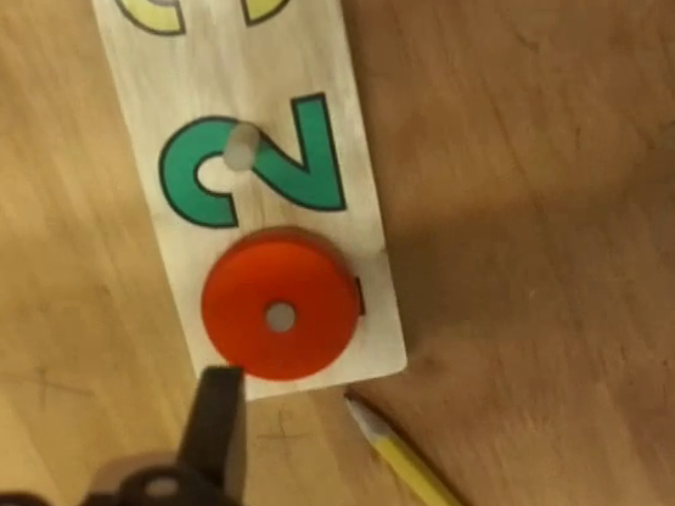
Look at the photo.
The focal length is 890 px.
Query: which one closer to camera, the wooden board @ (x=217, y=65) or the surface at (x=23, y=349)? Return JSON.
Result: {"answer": "wooden board @ (x=217, y=65)"}
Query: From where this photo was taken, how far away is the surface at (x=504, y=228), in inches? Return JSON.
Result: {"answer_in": 8.8}
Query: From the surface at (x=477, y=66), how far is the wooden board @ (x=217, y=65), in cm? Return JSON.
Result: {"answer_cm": 6.1}
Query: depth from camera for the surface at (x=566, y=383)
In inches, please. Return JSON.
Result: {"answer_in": 9.4}
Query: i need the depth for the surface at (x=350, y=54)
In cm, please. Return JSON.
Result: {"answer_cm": 21.1}
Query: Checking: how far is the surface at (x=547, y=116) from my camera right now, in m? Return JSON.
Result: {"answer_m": 0.216}
